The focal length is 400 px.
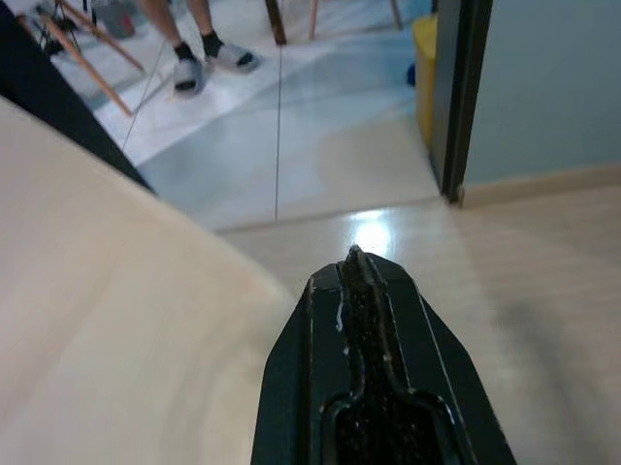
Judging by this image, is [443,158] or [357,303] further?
[443,158]

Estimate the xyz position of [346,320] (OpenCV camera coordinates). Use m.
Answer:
(0.006, 0.016, 0.073)

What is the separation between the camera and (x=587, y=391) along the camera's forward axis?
2.490 feet

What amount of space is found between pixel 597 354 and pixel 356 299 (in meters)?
0.904

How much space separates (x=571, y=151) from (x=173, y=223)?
812 millimetres

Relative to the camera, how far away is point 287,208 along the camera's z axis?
1.012 meters

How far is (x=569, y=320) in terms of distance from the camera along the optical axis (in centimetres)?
79.0

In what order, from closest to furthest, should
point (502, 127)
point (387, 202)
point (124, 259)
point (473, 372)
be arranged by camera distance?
point (473, 372) < point (124, 259) < point (502, 127) < point (387, 202)

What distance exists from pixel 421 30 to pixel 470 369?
99.4 cm

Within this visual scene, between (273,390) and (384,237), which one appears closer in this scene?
(273,390)

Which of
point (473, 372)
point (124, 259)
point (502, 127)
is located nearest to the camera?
point (473, 372)

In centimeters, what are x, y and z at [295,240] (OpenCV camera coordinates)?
(-5.0, 1.6, 95.2)

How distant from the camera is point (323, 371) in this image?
6.3 cm

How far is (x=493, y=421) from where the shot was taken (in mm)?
58

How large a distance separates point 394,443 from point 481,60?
75.1cm

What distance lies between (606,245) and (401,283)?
966mm

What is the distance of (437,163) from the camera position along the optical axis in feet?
3.137

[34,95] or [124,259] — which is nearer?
[124,259]

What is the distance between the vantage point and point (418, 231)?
921 millimetres

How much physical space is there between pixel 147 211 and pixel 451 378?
1.497 feet

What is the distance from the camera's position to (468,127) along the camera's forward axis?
782 mm

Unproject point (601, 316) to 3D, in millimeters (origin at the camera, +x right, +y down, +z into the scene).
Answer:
(563, 162, 788)

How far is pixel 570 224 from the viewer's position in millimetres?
875
